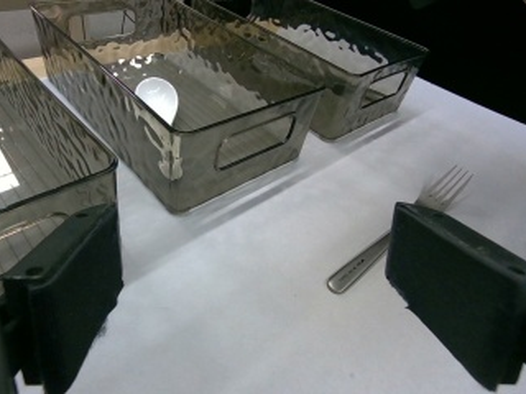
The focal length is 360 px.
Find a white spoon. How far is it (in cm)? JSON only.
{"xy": [156, 96], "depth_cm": 35.9}
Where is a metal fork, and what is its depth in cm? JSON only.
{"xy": [367, 261], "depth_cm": 26.6}
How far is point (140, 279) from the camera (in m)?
0.231
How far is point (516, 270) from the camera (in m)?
0.062
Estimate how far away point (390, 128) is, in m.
0.420
